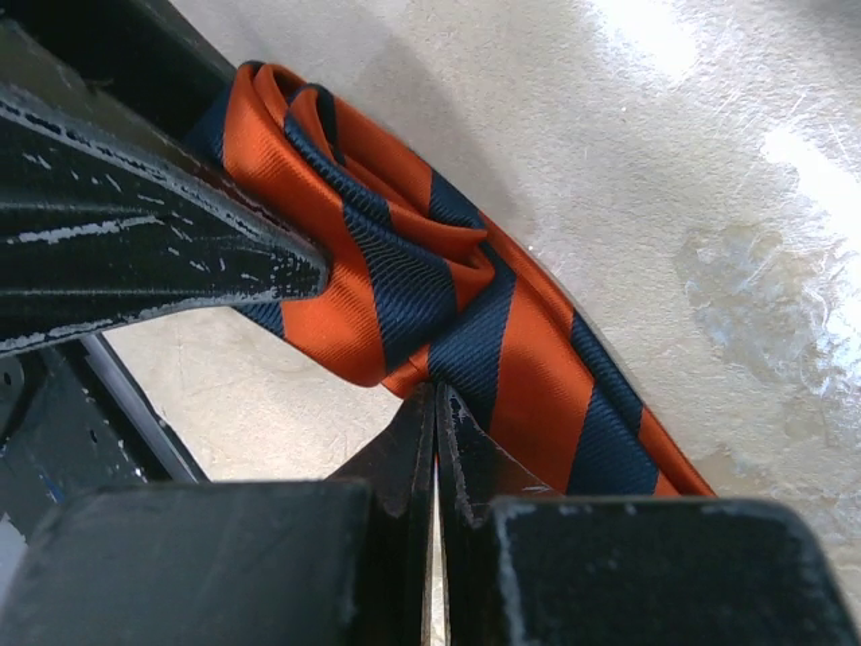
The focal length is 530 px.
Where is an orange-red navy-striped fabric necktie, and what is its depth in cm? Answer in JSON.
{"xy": [432, 296], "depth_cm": 11.8}
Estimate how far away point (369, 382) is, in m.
0.133
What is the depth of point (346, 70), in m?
0.149
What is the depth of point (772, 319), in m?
0.114
